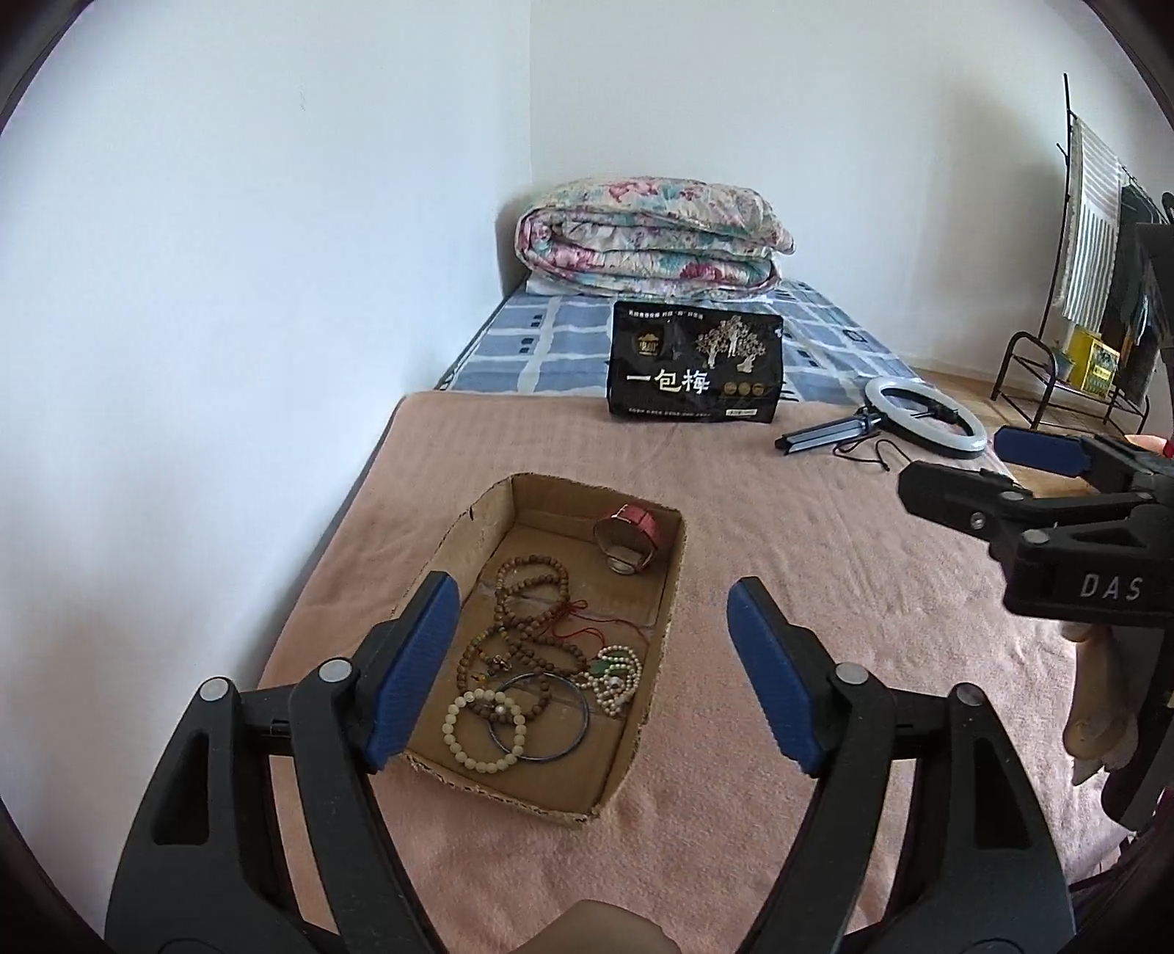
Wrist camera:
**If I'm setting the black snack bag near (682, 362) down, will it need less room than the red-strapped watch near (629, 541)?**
No.

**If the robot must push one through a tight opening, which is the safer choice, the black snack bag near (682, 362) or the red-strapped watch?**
The red-strapped watch.

